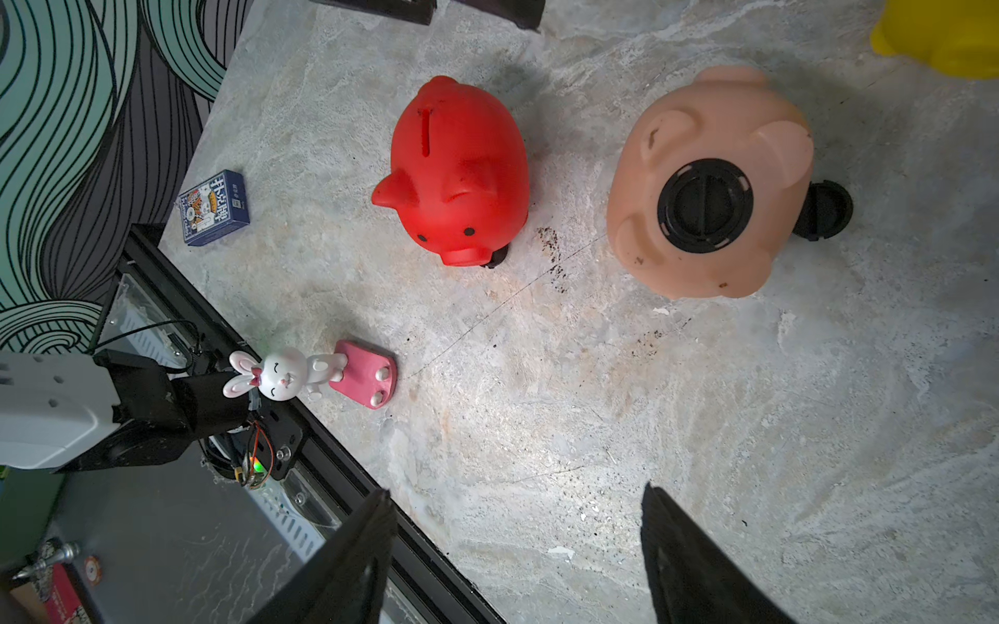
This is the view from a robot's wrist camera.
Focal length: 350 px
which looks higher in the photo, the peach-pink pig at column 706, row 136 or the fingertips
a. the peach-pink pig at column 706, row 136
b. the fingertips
a

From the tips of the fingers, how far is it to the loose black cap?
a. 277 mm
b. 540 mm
a

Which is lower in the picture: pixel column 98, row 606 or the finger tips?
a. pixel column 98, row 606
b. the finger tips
a

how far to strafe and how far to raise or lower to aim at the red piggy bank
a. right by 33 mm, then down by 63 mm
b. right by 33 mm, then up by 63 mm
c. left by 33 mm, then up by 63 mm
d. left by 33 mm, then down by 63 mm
c

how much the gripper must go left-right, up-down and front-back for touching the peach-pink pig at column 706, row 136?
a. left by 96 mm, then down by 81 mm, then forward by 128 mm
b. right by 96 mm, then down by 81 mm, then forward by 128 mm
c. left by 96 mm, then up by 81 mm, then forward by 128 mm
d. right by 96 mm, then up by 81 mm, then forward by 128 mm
d

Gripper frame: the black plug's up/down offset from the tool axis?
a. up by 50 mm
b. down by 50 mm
a

